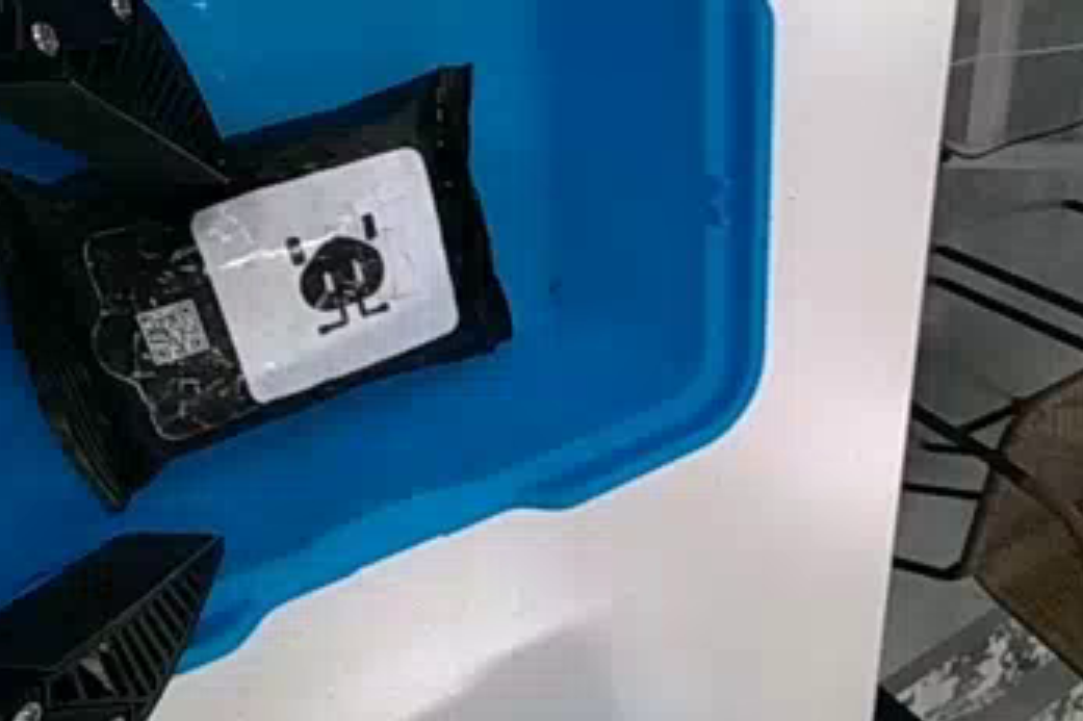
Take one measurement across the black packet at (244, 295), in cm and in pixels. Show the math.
Physical size ≈ 12.8 cm
Edges: (16, 343), (489, 245)
Size in the image = √((489 − 16)² + (343 − 245)²) = 483 px
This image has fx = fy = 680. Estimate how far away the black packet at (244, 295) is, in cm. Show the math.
Distance from the camera = focal length × physical size / size in the image = 680 × 12.8 / 483 = 18.0 cm
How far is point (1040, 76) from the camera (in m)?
1.503
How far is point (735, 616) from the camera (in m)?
0.371
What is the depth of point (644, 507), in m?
0.315
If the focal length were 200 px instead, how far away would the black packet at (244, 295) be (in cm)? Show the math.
Distance from the camera = focal length × physical size / size in the image = 200 × 12.8 / 483 = 5.3 cm
